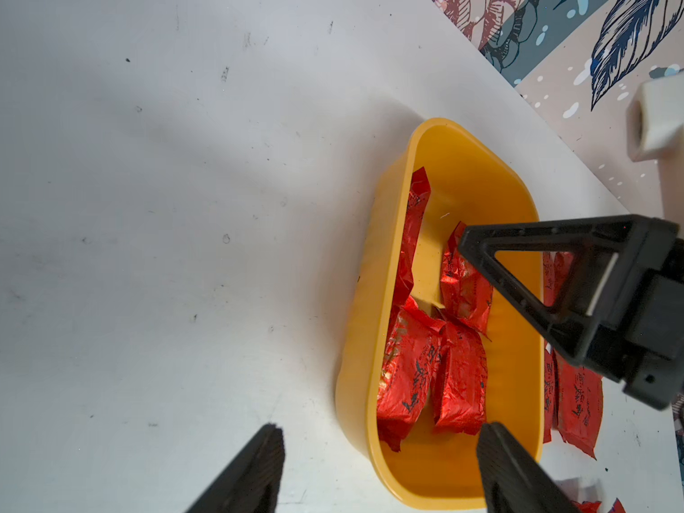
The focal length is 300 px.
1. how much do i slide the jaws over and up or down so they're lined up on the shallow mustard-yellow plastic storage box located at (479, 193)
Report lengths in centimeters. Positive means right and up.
(9.3, 1.2)
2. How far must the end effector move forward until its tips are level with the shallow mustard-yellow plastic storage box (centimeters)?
22.8
